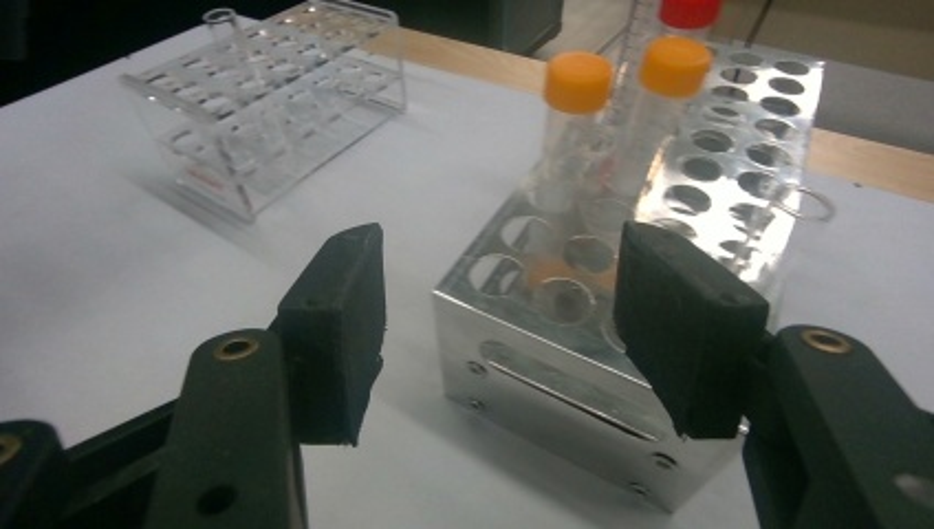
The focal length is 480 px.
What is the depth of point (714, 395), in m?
0.077
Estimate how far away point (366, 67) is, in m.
0.360
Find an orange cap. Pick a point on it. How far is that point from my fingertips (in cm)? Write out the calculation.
Where the fingertips would meet: at (504, 292), depth: about 11.2 cm
Orange cap: at (578, 76), depth: about 14.6 cm
Forward = object depth - fingertip depth = 14.6 - 11.2 = 3.4 cm
Right of the fingertips: about 2.5 cm
Down from the fingertips: about -6.4 cm
Total distance = sqrt(forward^2 + right^2 + down^2) = sqrt(3.4^2 + 2.5^2 + (-6.4)^2) = 7.7 cm
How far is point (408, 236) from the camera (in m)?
0.283
